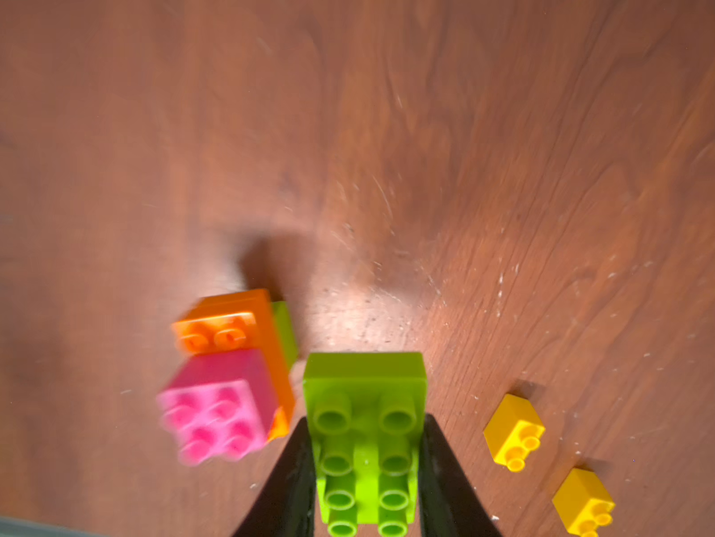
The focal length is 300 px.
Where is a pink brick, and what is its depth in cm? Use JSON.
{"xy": [219, 399], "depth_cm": 10.9}
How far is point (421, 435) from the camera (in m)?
0.082
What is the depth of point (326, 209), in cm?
14.5
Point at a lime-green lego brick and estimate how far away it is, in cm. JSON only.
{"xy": [365, 392], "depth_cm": 7.6}
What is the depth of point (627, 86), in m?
0.127
